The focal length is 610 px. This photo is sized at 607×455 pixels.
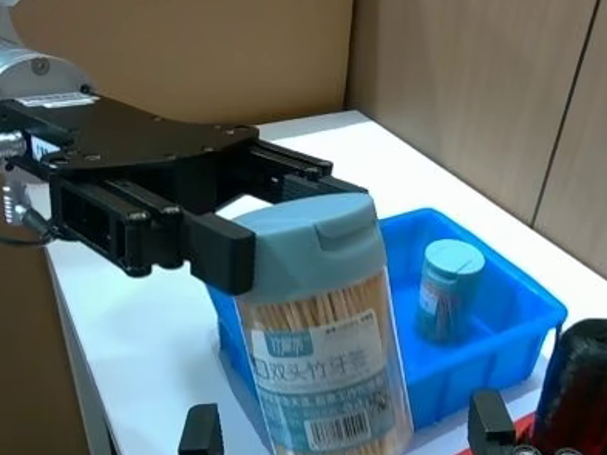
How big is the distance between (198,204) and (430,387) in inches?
10.32

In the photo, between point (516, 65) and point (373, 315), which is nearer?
point (373, 315)

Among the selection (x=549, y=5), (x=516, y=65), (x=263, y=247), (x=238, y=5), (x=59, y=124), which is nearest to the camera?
(x=263, y=247)

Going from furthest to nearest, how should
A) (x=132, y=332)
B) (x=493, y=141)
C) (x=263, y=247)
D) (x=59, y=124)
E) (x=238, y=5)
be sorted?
(x=238, y=5), (x=493, y=141), (x=132, y=332), (x=59, y=124), (x=263, y=247)

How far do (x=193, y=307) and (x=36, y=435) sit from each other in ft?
1.896

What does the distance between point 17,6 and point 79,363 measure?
50.3 cm

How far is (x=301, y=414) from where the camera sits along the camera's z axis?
0.580 ft

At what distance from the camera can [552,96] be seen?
632mm

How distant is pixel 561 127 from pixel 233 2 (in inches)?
17.17

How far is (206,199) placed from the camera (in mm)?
226

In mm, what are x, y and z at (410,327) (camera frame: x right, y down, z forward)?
(95, 89, 538)

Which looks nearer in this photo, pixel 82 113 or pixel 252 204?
pixel 82 113

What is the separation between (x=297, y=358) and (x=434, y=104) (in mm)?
680

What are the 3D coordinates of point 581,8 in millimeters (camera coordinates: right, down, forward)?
(271, -214, 577)

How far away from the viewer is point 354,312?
171 mm

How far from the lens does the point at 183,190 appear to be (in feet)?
0.697

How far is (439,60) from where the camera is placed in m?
0.769

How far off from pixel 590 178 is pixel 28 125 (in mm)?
549

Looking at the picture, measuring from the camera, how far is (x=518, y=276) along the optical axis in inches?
19.60

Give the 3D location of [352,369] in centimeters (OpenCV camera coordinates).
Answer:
(1.4, 4.1, 17.3)

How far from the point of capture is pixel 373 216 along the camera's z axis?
17.8 cm

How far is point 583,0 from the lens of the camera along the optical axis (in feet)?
1.881

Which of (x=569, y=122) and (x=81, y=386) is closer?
(x=569, y=122)
